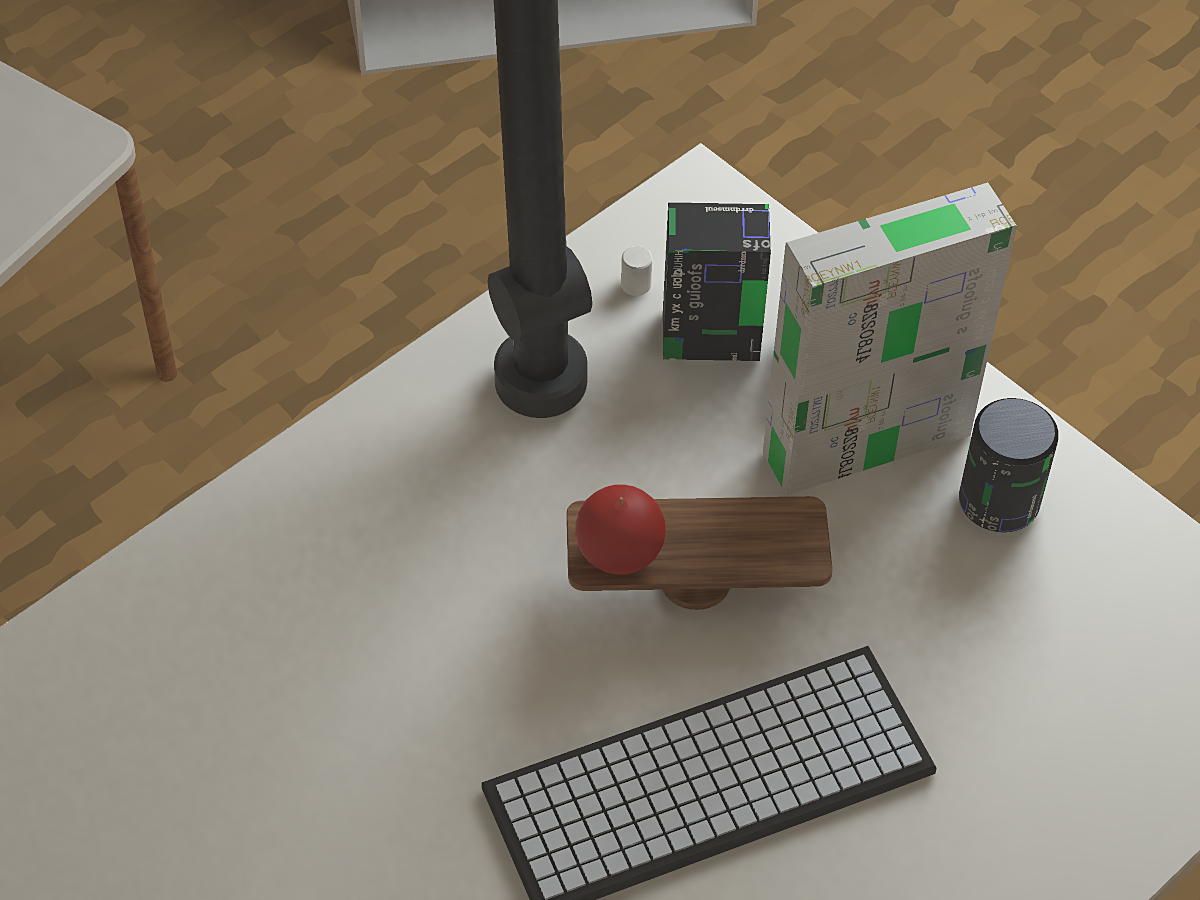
distance from camera to the can at pixel (1008, 464) - 2.11 m
nearer to lens (the keyboard at pixel (706, 779) / the cylinder at pixel (636, 271)) - the keyboard
the surface at (856, 658) vs the surface at (1005, 363) nearer camera - the surface at (856, 658)
nearer item, the surface at (753, 189) vs the surface at (610, 535) - the surface at (610, 535)
the box at pixel (884, 336) depth value - 2.08 m
measured depth of the surface at (770, 574) - 2.09 m
